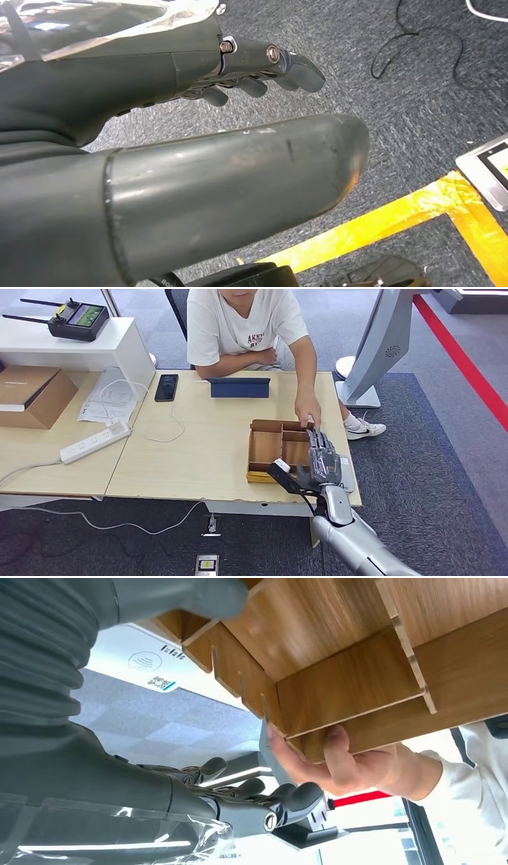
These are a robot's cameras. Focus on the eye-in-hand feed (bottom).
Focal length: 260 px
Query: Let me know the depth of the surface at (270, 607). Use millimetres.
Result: Around 180 millimetres
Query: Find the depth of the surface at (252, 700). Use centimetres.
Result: Around 20.0 centimetres
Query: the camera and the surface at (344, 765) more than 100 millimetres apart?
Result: Yes
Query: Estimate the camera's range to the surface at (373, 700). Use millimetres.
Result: Around 184 millimetres
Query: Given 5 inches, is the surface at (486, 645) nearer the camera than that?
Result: No
